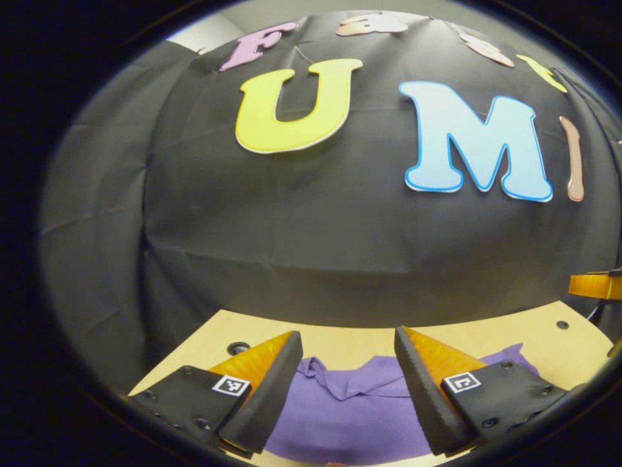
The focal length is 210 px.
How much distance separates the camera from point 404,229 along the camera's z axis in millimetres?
389

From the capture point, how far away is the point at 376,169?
378 millimetres

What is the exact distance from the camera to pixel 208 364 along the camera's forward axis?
0.316 m

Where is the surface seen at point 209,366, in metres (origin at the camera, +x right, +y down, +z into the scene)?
(-0.231, 0.306, 0.310)

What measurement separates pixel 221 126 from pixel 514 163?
2.436 ft

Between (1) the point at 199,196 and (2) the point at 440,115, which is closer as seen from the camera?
(2) the point at 440,115

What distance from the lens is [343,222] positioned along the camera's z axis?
41.4 centimetres

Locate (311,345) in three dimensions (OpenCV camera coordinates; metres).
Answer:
(-0.008, 0.280, 0.400)

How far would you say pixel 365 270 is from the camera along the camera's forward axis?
419 mm

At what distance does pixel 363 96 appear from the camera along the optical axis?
35.4 cm

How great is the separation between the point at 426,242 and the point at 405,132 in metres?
0.266

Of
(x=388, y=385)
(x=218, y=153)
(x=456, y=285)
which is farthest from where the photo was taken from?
(x=218, y=153)

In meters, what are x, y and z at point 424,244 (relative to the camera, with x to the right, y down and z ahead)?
(0.234, 0.025, 0.385)

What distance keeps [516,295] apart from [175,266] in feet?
3.474

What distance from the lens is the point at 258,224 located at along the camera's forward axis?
470 mm

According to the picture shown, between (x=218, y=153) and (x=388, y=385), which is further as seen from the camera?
(x=218, y=153)

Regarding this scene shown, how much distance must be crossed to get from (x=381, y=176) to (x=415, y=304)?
333 millimetres

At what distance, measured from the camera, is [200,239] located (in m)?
0.537

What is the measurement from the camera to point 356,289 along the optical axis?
43.2 centimetres

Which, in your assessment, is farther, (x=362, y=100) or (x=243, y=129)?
(x=243, y=129)

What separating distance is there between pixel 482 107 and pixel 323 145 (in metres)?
0.394

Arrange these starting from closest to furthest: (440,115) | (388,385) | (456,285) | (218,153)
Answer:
(388,385) → (440,115) → (456,285) → (218,153)

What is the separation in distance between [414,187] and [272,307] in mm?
467
